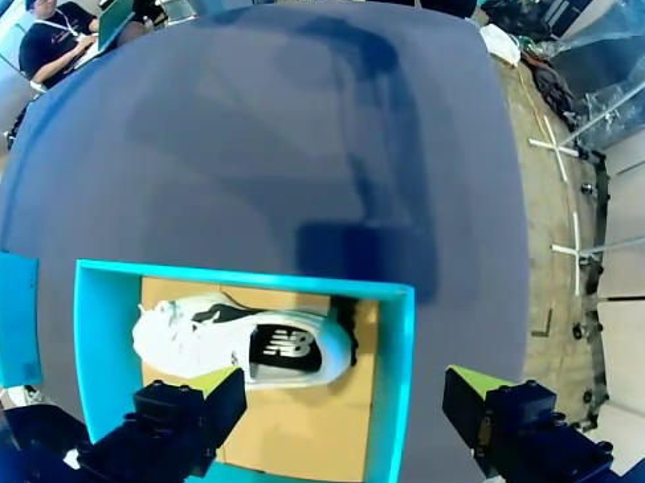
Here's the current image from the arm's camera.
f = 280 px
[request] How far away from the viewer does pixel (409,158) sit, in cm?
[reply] ~39 cm
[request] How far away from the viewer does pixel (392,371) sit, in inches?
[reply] ~9 in
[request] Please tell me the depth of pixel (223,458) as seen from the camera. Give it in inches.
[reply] ~12 in
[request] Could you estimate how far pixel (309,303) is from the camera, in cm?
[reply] ~35 cm
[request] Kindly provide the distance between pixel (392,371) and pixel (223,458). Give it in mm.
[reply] ~312 mm
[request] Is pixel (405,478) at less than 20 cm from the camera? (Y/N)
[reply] N
